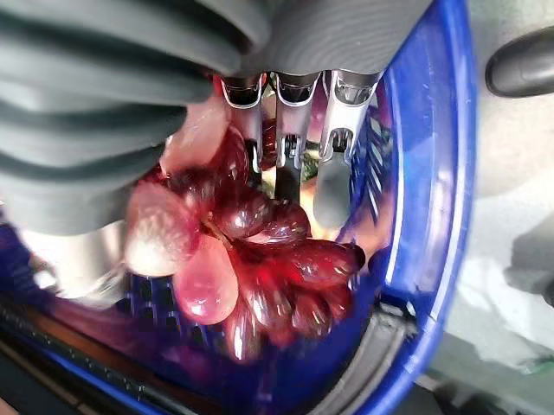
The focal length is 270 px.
Q: Which sits in front relative to the camera, the spot at x=361, y=34 or the spot at x=512, y=400?
A. the spot at x=361, y=34
B. the spot at x=512, y=400
A: A.
Q: Which sits in front relative to the camera, the spot at x=23, y=118 or the spot at x=253, y=64?
A. the spot at x=253, y=64
B. the spot at x=23, y=118
A: B.
Q: Which sits in front relative to the camera, the spot at x=67, y=186 or the spot at x=545, y=124?
A. the spot at x=545, y=124
B. the spot at x=67, y=186
A: B.
Q: Please tell me the depth of the spot at x=100, y=333 as seen from the camera.
A. 26.0cm
B. 13.8cm
A: A.
